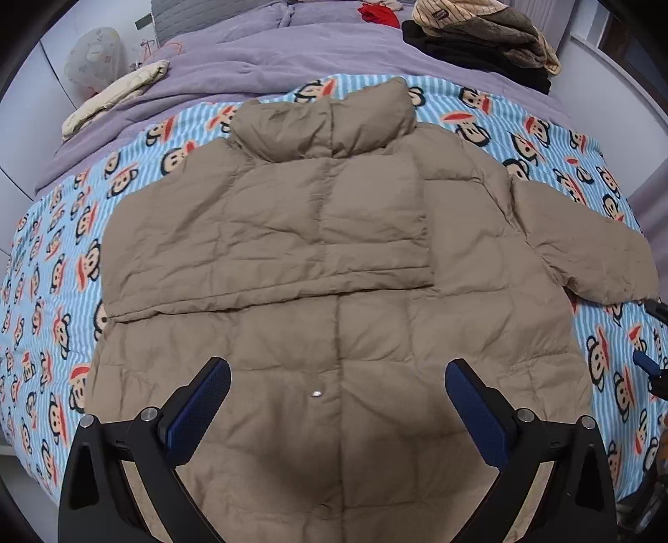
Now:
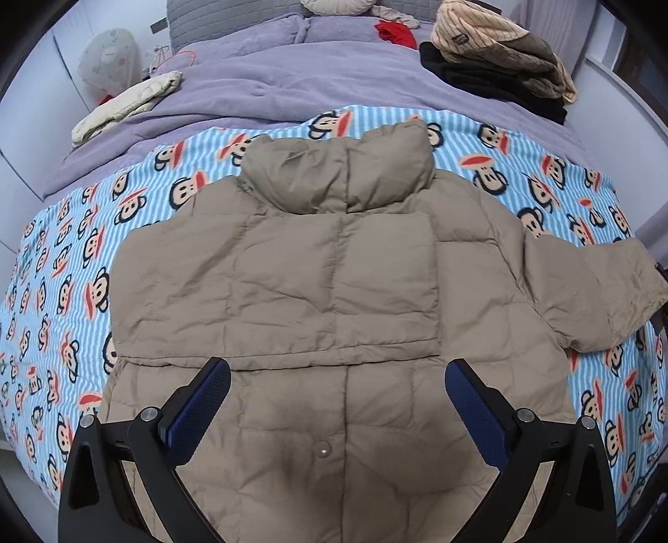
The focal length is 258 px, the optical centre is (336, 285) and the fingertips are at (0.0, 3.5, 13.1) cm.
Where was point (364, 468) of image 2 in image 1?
[363, 407]
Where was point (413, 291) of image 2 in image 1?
[401, 218]
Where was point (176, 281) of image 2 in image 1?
[166, 230]
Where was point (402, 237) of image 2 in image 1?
[387, 172]
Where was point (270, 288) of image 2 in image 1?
[258, 225]
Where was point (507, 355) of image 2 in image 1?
[504, 285]
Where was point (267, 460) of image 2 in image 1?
[256, 402]
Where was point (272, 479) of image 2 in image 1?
[261, 424]
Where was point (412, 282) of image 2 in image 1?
[400, 210]
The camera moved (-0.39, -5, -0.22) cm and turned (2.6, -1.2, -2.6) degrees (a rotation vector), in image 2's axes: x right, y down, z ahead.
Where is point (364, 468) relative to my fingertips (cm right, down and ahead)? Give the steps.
Same point in image 1: (363, 407)
Lens distortion: too large to triangulate
Estimated depth ~ 16.9 cm
Right of the camera ~ 2.3 cm
Down from the camera ~ 14.6 cm
From the fingertips = (right, down, depth) - fingertips = (2.3, 14.6, 16.9) - (0.0, 3.5, 13.1) = (2.3, 11.1, 3.8) cm
Between the fingers? no
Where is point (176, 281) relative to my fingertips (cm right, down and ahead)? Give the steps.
Same point in image 1: (166, 230)
Lens distortion: too large to triangulate
Estimated depth ~ 23.0 cm
Right of the camera ~ -16.6 cm
Down from the camera ~ -0.5 cm
From the fingertips = (right, down, depth) - fingertips = (-16.6, -0.5, 23.0) - (0.0, 3.5, 13.1) = (-16.6, -4.0, 9.9) cm
Between the fingers? no
